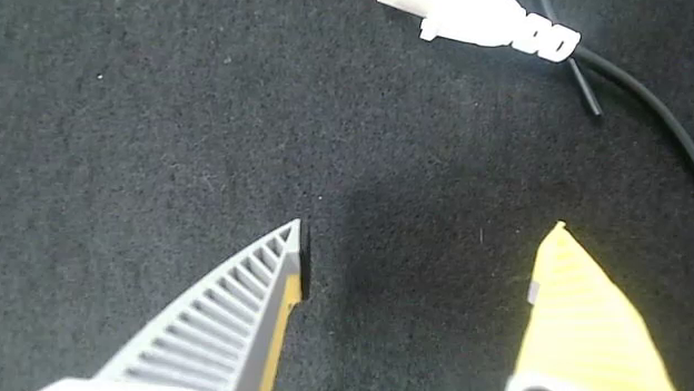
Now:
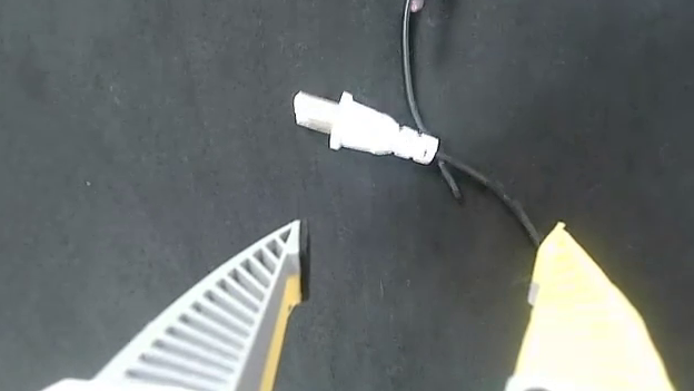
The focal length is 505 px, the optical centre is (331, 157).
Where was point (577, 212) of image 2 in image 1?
out of view
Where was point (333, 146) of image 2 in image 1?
[425, 36]
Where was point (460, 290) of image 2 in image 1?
[596, 239]
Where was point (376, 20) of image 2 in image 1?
out of view
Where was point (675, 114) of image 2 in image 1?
out of view
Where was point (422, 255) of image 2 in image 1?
[543, 192]
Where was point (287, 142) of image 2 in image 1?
[360, 36]
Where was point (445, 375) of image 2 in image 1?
hidden
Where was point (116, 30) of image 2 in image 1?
out of view
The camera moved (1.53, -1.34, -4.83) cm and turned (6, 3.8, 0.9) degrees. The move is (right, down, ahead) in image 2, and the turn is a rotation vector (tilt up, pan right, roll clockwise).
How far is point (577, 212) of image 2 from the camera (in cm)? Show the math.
Same point in image 1: out of view, so can't triangulate
Depth by eye ≈ 19.2 cm
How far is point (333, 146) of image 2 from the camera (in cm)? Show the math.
Same point in image 1: (425, 36)
Lens distortion: small
With the camera's turn undone = (425, 36) rotated by (-6, -3.8, -0.9) degrees = (388, 91)
Shift in x = 388 − 333 = 55 px
Pixels from centre = 388 − 331 = 57 px
Depth = (focal length × move right − pixels from centre × move ahead) ÷ shift = (505 × 1.53 − 57 × (-4.83)) ÷ 55 = (772.65 − (-275.31)) ÷ 55 = 1047.96 ÷ 55 = 19.1 cm
